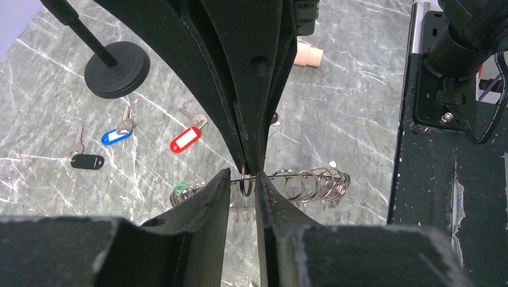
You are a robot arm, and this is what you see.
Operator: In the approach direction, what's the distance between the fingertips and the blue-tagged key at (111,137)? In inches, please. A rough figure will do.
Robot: About 7 inches
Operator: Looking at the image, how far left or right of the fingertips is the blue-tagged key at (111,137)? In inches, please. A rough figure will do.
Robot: 8 inches left
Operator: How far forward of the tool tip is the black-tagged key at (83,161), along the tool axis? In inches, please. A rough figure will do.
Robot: About 5 inches
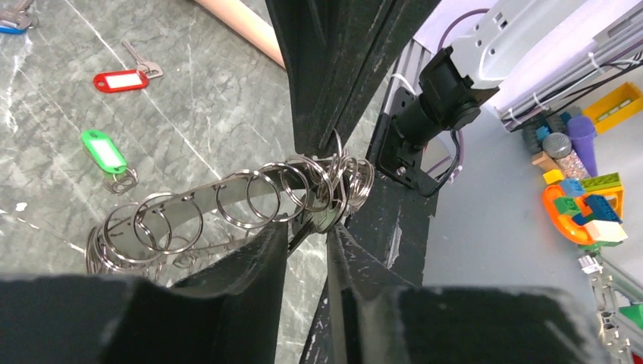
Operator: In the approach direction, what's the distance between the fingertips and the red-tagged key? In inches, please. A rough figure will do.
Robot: About 8 inches
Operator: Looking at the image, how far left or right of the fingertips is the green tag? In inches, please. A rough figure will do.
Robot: 7 inches left
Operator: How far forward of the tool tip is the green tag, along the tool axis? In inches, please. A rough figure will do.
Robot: About 5 inches
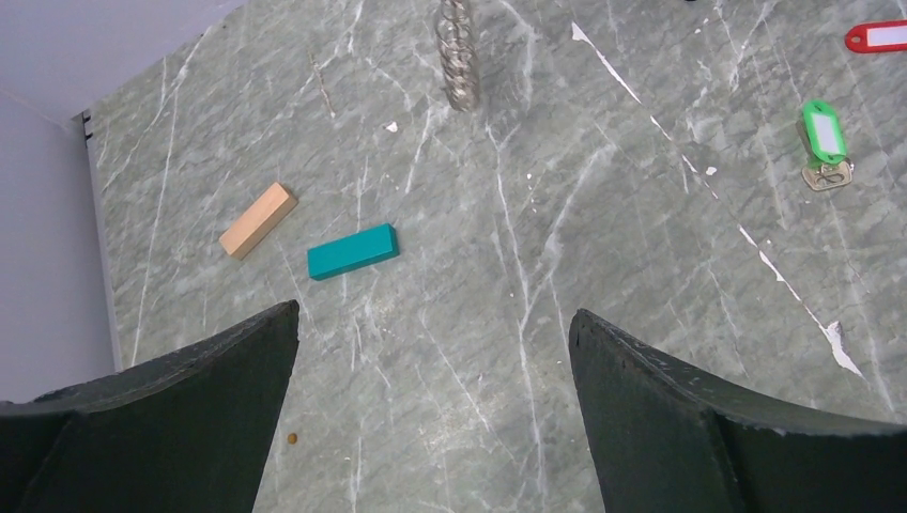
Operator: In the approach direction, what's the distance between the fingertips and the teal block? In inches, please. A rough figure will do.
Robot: About 6 inches
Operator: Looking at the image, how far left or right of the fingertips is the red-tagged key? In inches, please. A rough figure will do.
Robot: 12 inches right
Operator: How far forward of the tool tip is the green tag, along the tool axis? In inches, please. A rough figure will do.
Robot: About 7 inches
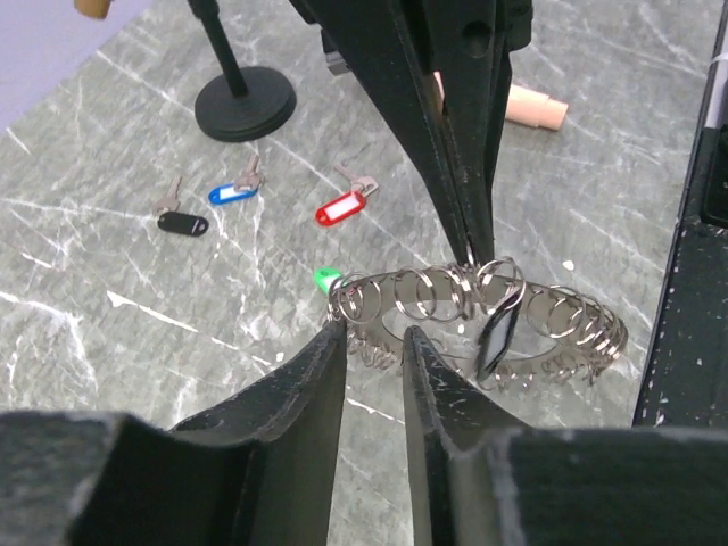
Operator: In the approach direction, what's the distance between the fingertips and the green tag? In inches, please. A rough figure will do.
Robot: About 7 inches
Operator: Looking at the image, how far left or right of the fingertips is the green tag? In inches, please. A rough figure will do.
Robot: 2 inches left
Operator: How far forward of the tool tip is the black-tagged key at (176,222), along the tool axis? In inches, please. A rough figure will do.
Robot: About 10 inches
